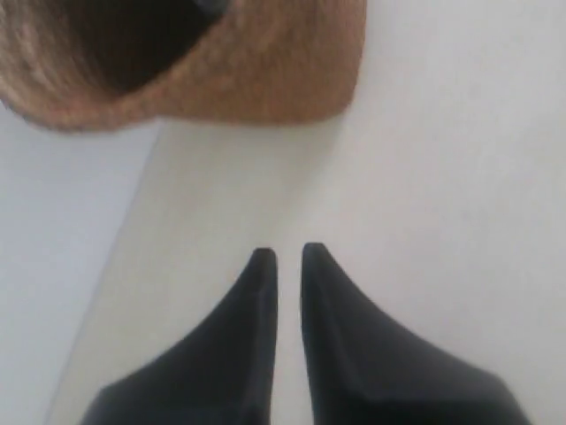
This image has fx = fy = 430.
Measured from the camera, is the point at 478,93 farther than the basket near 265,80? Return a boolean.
True
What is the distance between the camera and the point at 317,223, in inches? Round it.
About 17 in.
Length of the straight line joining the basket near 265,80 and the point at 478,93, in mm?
roughly 209 mm
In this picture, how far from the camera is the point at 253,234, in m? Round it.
Around 0.46 m.
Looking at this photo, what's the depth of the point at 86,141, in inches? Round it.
About 17 in from the camera.
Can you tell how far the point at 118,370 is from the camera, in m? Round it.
Roughly 0.52 m.
